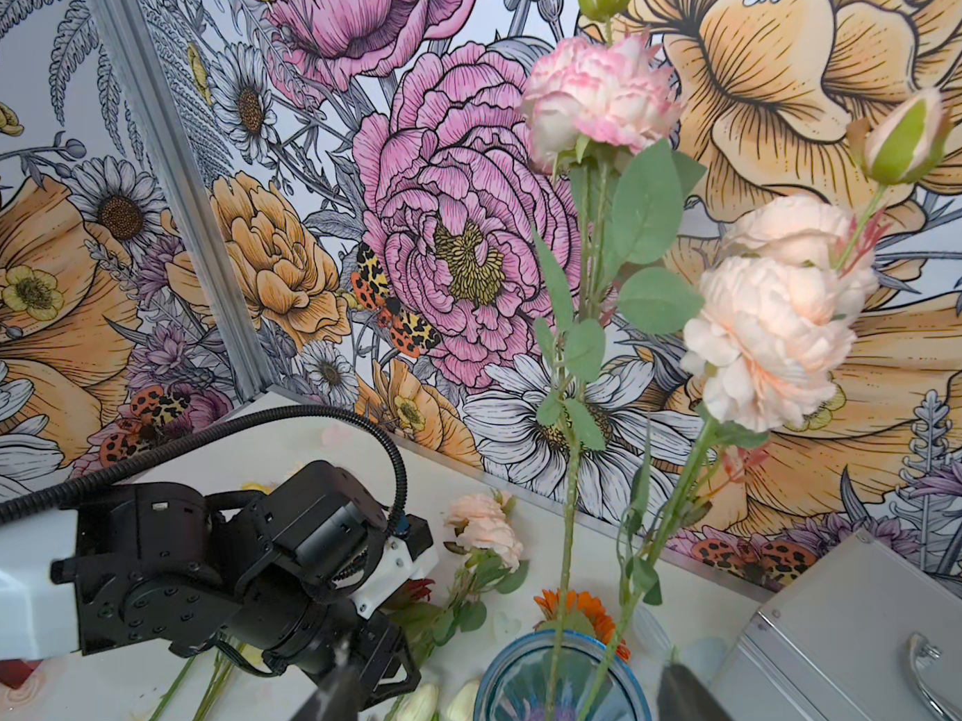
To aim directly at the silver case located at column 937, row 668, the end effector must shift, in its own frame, down.
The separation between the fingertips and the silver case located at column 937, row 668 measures 414 millimetres.
